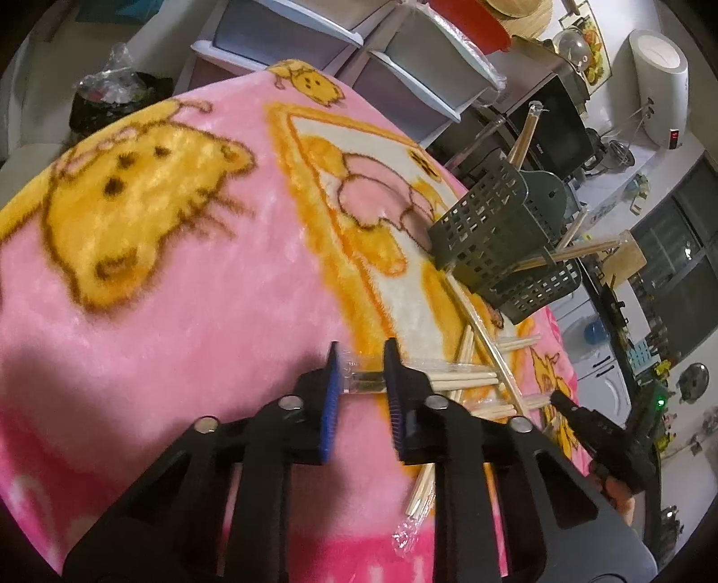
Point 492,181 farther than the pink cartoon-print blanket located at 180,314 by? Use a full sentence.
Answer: The difference in camera distance, point 492,181 minus the pink cartoon-print blanket located at 180,314, is 143mm.
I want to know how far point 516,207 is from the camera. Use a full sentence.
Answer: Along the camera's viewing axis, point 516,207 is 203mm out.
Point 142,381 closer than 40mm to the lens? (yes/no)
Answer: no
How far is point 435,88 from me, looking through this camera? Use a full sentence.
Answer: The estimated depth of point 435,88 from the camera is 553mm.
